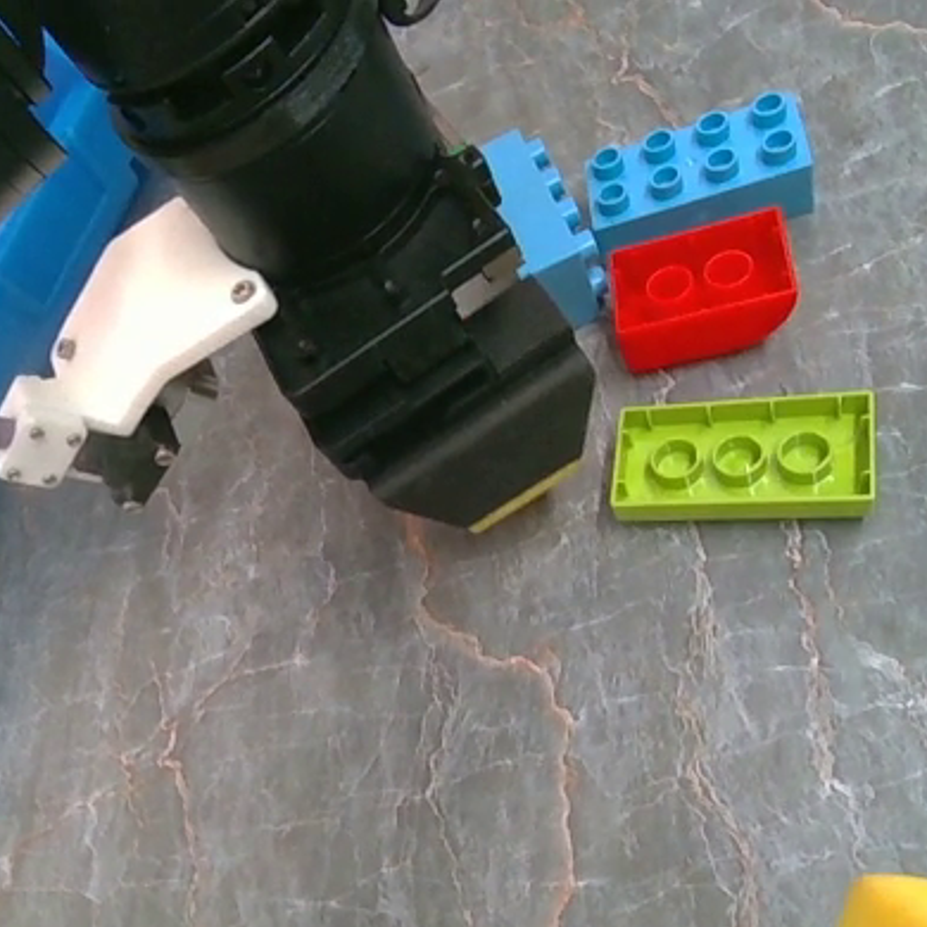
To grasp the green lego, the jaws have to slide right.
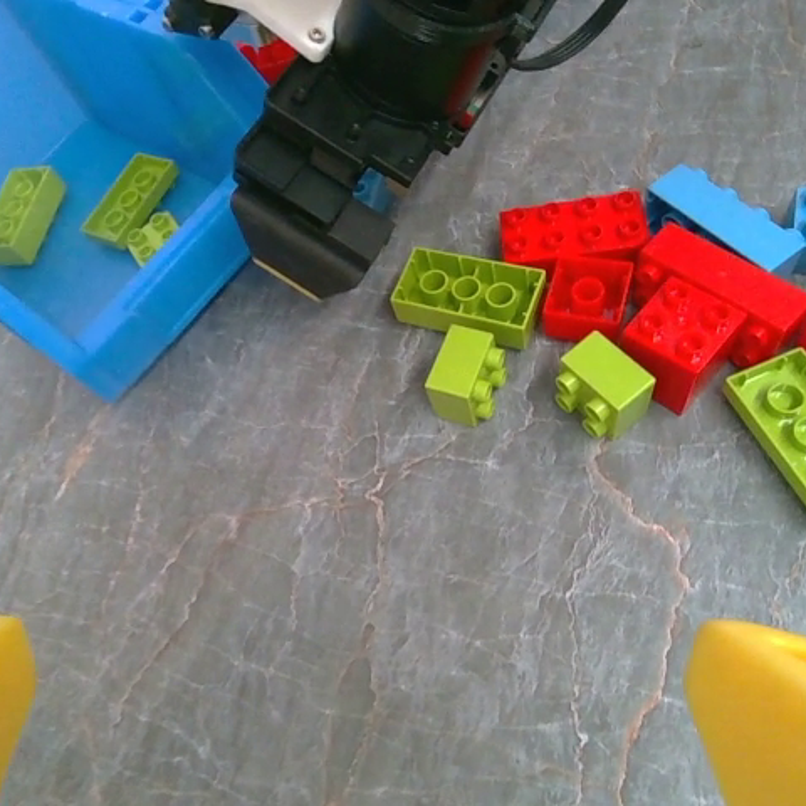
To grasp the green brick at <469, 296>, the jaws have to slide right.
